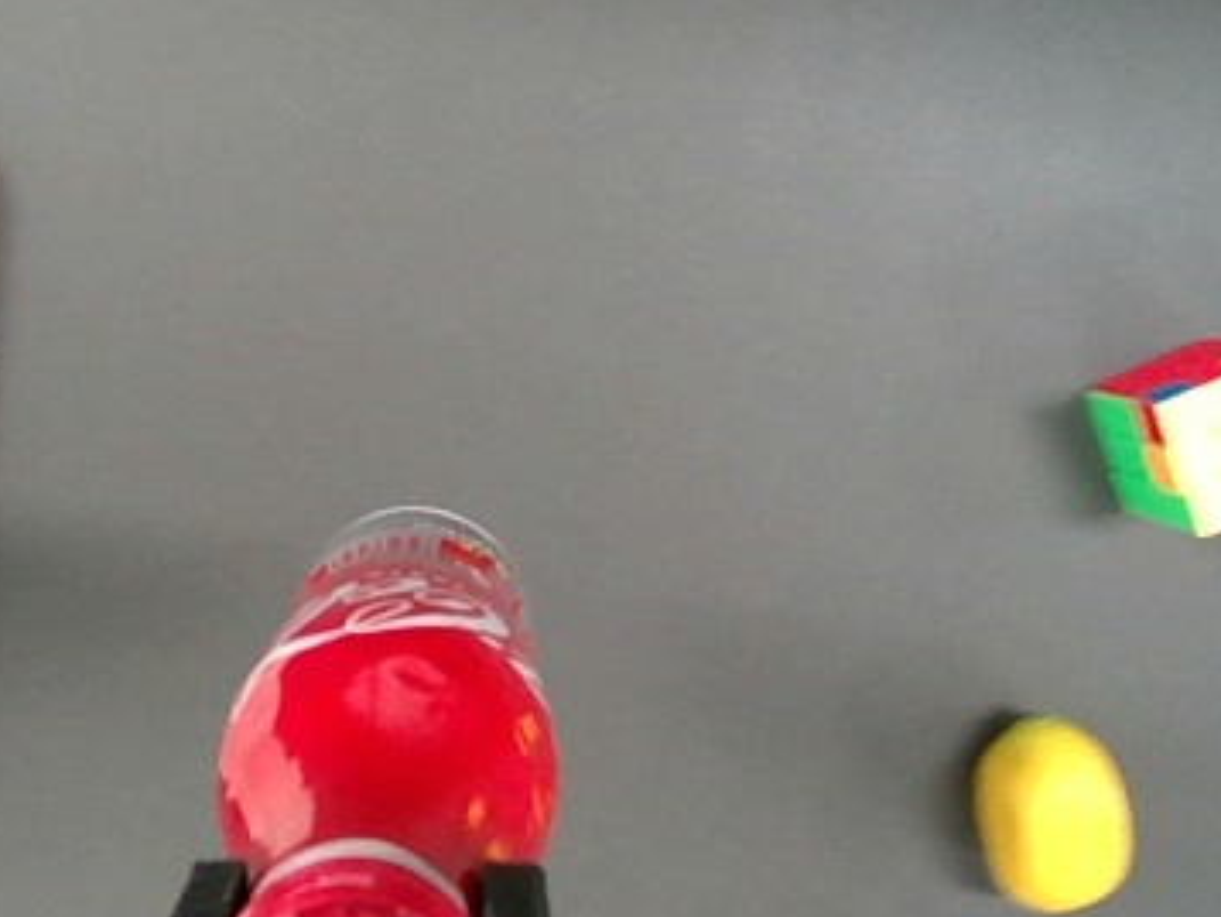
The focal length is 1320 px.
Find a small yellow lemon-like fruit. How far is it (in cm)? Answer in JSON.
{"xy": [1055, 809], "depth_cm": 49.7}
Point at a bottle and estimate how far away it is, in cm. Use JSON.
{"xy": [384, 795], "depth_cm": 15.8}
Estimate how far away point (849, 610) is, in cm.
54.5
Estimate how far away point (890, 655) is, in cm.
54.9
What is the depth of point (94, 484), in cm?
52.8
